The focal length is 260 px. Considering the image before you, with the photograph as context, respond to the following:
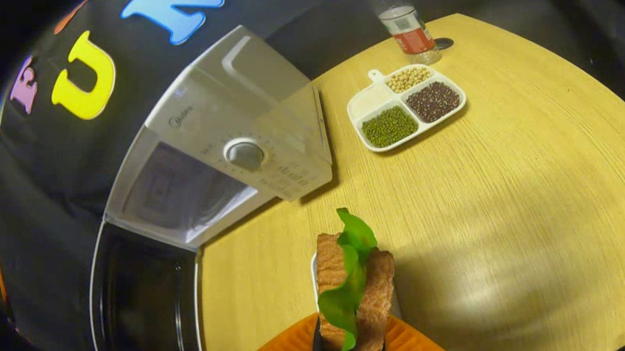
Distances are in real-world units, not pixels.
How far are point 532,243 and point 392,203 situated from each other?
15.5cm

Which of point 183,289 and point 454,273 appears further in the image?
point 183,289

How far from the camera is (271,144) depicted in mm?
264

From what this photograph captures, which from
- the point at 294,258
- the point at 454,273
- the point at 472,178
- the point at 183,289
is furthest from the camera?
the point at 183,289

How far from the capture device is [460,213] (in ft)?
0.659

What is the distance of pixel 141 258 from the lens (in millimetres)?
403

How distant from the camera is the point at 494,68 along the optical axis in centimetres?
24.7

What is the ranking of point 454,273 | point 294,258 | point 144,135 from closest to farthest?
1. point 454,273
2. point 144,135
3. point 294,258

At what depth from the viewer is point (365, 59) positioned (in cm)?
47.1

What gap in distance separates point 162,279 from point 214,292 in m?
0.127

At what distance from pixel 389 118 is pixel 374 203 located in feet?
0.435

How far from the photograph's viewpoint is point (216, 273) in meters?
0.442

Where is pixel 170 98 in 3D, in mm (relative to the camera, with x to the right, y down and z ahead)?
(-134, -86, 195)

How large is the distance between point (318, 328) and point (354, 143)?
29.4 cm

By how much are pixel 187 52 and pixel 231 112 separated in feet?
1.530

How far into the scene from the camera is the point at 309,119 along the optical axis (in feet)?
1.185

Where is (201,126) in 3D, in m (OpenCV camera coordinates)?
(-0.112, -0.058, 0.229)

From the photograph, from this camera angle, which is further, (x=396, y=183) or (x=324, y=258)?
(x=396, y=183)

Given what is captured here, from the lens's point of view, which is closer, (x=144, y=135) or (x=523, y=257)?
(x=523, y=257)

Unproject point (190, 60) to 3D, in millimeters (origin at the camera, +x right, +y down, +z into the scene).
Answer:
(-319, -343, 511)

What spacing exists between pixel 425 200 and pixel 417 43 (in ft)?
0.916

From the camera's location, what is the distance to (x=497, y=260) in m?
0.154

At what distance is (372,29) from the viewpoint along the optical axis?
18.86 inches
